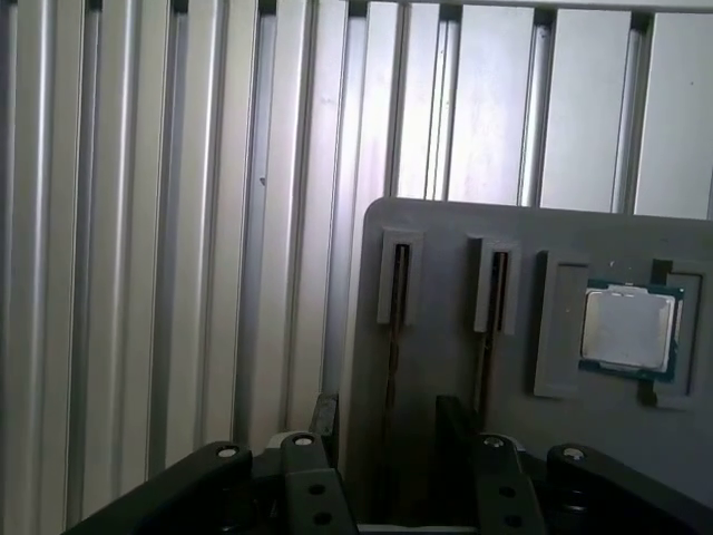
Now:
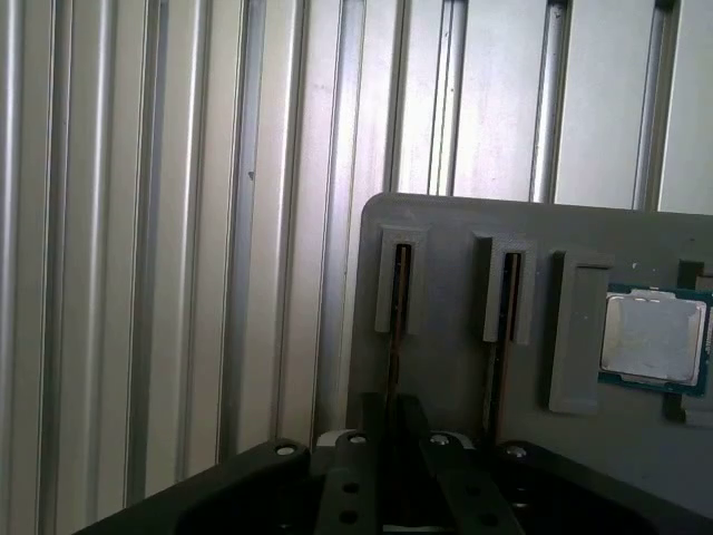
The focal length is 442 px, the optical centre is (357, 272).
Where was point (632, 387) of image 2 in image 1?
[610, 374]
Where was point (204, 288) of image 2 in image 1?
[220, 284]
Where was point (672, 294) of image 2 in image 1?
[645, 290]
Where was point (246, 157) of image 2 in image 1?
[258, 165]
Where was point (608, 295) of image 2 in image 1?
[588, 291]
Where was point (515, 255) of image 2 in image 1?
[502, 254]
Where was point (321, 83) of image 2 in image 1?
[327, 97]
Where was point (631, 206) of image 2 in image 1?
[609, 209]
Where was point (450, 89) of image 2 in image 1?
[445, 102]
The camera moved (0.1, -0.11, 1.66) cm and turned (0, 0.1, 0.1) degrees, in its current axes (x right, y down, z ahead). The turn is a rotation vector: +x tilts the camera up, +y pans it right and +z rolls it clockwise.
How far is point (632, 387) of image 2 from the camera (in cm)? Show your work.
Match in image 1: (610, 374)
Lens distortion: small
Without the rotation = (610, 374) rotated by (0, -0.1, -0.1) degrees = (609, 373)
Shift in x = 609 − 632 = -23 px
Pixels from centre = 609 − 357 = 252 px
Depth = (focal length × move right − pixels from centre × move ahead) / shift = (442 × 0.1 − 252 × 1.66) / (-23) = (44.2 − 418.32) / (-23) = -374.12 / (-23) = 16.3 cm
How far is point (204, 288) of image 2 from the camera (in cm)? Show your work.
Match in image 1: (220, 284)
Lens distortion: small
Without the rotation = (220, 284) rotated by (0, -0.1, -0.1) degrees = (219, 284)
Shift in x = 219 − 204 = 15 px
Pixels from centre = 219 − 357 = -138 px
Depth = (focal length × move right − pixels from centre × move ahead) / shift = (442 × 0.1 − (-138) × 1.66) / 15 = (44.2 − (-229.08)) / 15 = 273.28 / 15 = 18.2 cm
